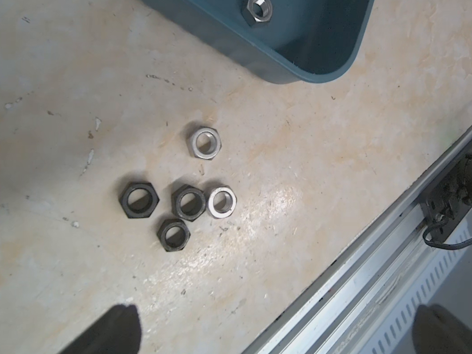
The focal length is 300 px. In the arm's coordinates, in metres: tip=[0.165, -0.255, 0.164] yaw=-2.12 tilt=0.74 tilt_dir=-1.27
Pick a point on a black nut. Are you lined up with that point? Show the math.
Black nut: pixel (137, 210)
Going straight down, the gripper lands at: (167, 230)
Gap right in the image ≈ -0.019 m
Gap up in the image ≈ 0.014 m
Image right, in the arm's axes = (cos(yaw), sin(yaw)) = (cos(-2.12), sin(-2.12)) = (-0.522, -0.853)
Image up, in the arm's axes = (-sin(yaw), cos(yaw)) = (0.853, -0.522)
Move = gap right × image right + gap up × image up = -0.019 × (-0.522, -0.853) + 0.014 × (0.853, -0.522) = (0.022, 0.009) m
Goal = tip + move = (0.165, -0.255) + (0.022, 0.009) = (0.187, -0.246) m
Length of the move = √(0.022² + 0.009²) = 0.024 m
Lined up (within 0.02 m)? 0.024 ≥ 0.02, so no
